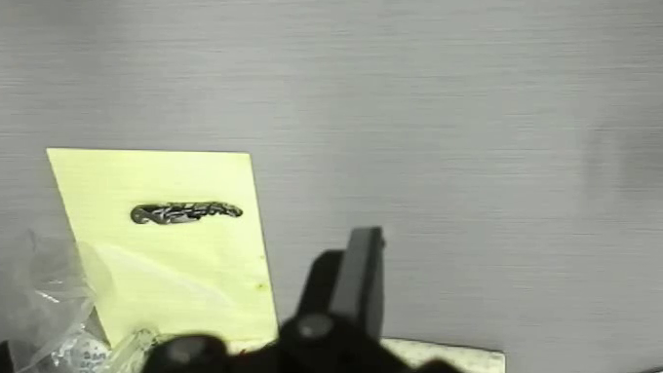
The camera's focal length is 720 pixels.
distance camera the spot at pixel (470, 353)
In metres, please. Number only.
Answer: 0.814
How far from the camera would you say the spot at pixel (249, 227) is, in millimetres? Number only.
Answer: 796
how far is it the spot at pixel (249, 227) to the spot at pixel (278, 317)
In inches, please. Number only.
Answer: 5.1
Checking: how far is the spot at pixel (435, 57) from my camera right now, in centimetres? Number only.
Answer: 64.5
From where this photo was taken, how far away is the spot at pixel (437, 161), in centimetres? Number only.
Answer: 70.0
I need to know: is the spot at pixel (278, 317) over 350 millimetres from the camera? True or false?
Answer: True
